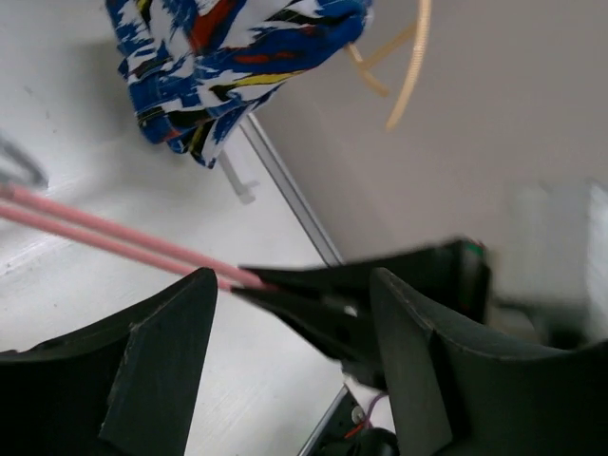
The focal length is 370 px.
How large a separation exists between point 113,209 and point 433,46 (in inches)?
17.89

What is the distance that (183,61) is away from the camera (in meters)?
0.364

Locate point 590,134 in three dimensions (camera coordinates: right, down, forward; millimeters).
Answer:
(334, -116, 433)

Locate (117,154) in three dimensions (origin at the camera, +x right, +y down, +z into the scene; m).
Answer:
(-0.245, -0.102, 0.477)

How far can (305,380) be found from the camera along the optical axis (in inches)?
22.39

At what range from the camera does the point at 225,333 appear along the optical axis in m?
0.505

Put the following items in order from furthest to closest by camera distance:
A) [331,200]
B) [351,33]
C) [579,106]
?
[331,200], [579,106], [351,33]

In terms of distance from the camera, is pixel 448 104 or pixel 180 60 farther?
pixel 448 104

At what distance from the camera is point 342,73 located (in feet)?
1.837

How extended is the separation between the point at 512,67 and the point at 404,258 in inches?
15.86

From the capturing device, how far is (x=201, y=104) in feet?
1.217

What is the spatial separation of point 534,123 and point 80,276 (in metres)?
0.568

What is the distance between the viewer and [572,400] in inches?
1.64

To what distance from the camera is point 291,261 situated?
62.0cm

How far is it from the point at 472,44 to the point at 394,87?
0.368 ft

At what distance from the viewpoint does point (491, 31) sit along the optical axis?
1.423 ft

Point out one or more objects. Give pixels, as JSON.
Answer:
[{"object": "pale wooden hanger", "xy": [415, 64]}]

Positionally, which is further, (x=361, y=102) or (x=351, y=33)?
(x=361, y=102)
